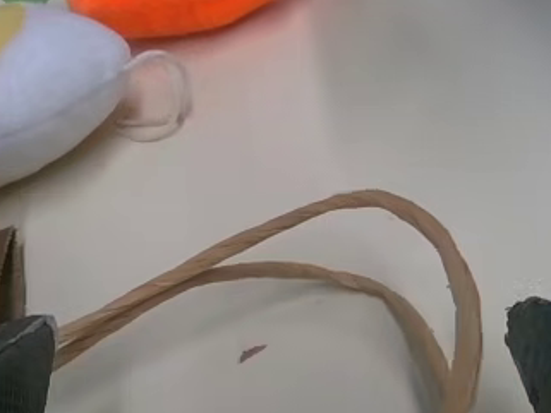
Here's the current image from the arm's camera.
Measured from the camera, the twisted-paper handles at (419,333) is 13.4 cm away.
Measured from the camera, the spot at pixel (302,124) is 19.5 cm away.
Measured from the camera, the spot at pixel (194,129) is 20.8 cm away.
Measured from the camera, the spot at pixel (544,31) is 19.6 cm away.
Measured from the camera, the spot at pixel (364,350) is 13.4 cm away.
Measured from the camera, the spot at pixel (356,384) is 12.9 cm away.
